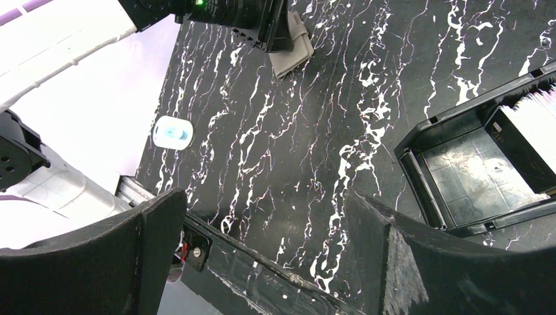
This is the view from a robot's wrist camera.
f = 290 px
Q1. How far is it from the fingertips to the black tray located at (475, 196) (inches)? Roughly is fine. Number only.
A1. 12

